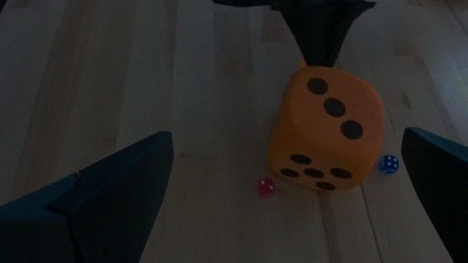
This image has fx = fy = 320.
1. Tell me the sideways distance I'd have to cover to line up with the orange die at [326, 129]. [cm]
3.4 to the right
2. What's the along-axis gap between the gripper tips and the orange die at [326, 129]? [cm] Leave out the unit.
11.7
